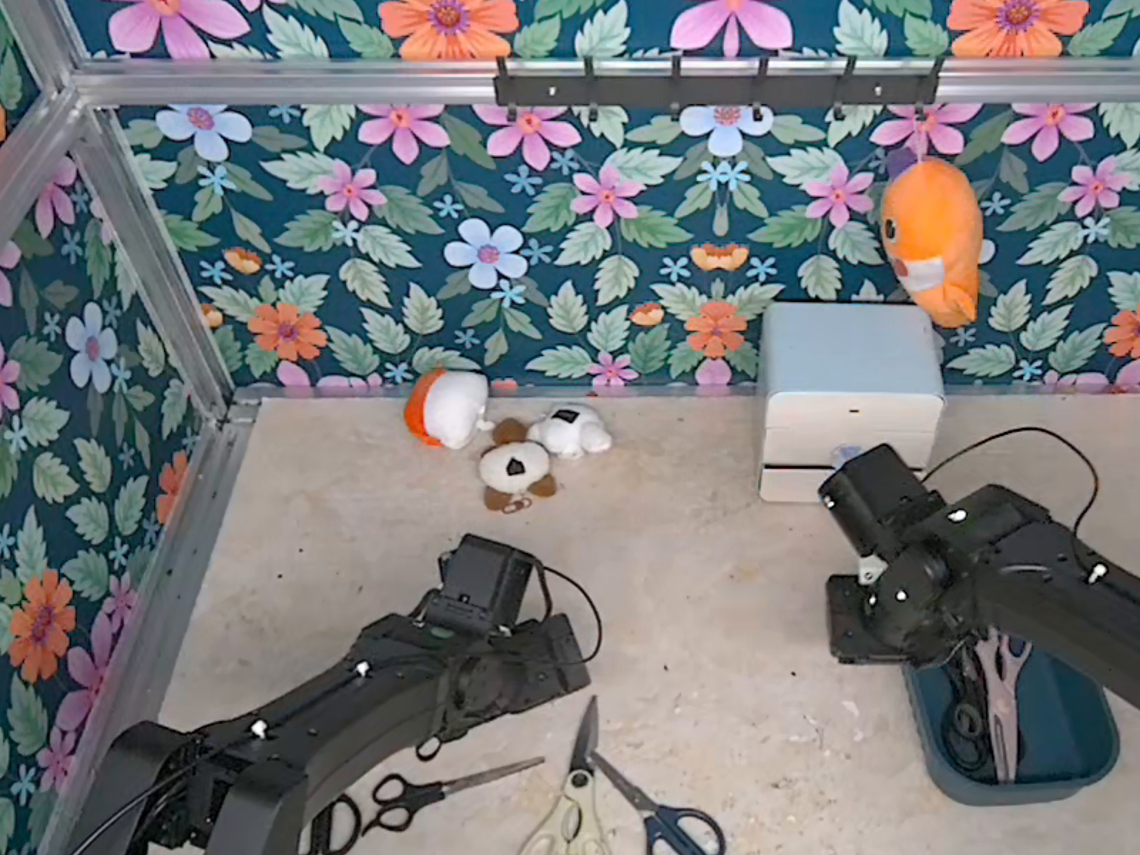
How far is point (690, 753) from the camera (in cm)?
94.9
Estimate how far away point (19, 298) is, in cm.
91.9
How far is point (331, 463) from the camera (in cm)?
118.0
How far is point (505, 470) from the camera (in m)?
1.114
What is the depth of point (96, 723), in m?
1.023
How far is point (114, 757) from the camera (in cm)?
48.0
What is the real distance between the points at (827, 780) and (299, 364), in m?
0.772
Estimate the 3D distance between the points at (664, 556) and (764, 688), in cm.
18.5
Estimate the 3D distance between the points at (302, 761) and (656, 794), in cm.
46.5
